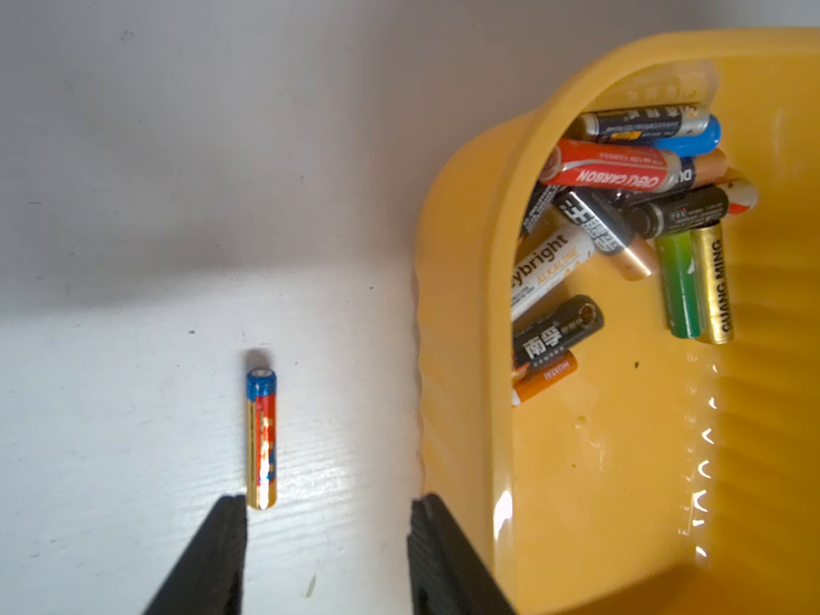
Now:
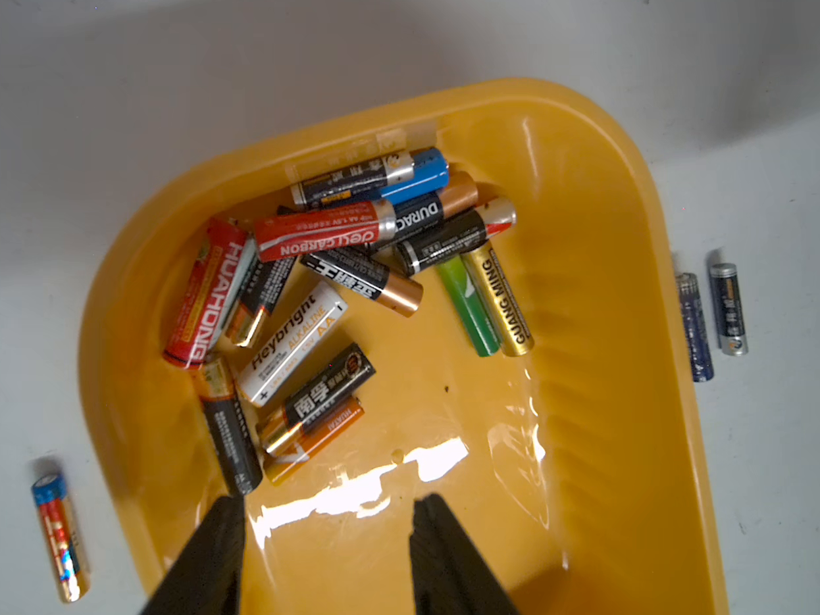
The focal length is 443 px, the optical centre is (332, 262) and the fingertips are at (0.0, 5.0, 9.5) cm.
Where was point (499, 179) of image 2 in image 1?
[741, 163]
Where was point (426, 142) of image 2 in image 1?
[708, 103]
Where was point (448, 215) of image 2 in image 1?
[694, 186]
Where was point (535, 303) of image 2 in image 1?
[744, 295]
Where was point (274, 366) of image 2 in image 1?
[519, 299]
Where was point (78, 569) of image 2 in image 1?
[274, 475]
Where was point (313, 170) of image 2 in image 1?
[610, 102]
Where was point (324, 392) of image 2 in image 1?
[556, 337]
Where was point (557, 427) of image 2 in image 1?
[730, 425]
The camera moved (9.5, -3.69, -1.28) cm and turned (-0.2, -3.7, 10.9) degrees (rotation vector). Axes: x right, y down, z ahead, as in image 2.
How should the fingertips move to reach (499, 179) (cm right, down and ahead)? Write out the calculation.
In image 1: (741, 163)
Lens distortion: small
Without the rotation = (741, 163) rotated by (0.2, 3.7, -10.9) degrees = (769, 72)
Disparity in x = 769 - 499 = 270 px
Pixels from centre = 769 - 332 = 437 px
Depth = (focal length * move right - pixels from centre * move ahead) / disparity = (443 * 9.5 - 437 * (-1.28)) / 270 = (4208.5 - (-559.36)) / 270 = 4767.86 / 270 = 17.7 cm
Right of the camera ~ 6.7 cm
Down from the camera ~ -3.1 cm
Offset = (right, down, depth) - fingertips = (6.7, -3.1, 17.7) - (0.0, 5.0, 9.5) = (6.7, -8.1, 8.2) cm
Is that point where the fingertips would close? no
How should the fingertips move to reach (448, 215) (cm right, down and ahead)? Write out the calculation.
In image 1: (694, 186)
Lens distortion: small
Without the rotation = (694, 186) rotated by (0.2, 3.7, -10.9) degrees = (722, 106)
Disparity in x = 722 - 448 = 274 px
Pixels from centre = 722 - 332 = 390 px
Depth = (focal length * move right - pixels from centre * move ahead) / disparity = (443 * 9.5 - 390 * (-1.28)) / 274 = (4208.5 - (-499.2)) / 274 = 4707.7 / 274 = 17.2 cm
Right of the camera = (x - centre x) * depth / focal length = (448 - 332) * 17.2 / 443 = 4.5 cm
Down from the camera = (y - centre y) * depth / focal length = (215 - 262) * 17.2 / 443 = -1.8 cm
Offset = (right, down, depth) - fingertips = (4.5, -1.8, 17.2) - (0.0, 5.0, 9.5) = (4.5, -6.8, 7.7) cm
Is that point where the fingertips would close? no
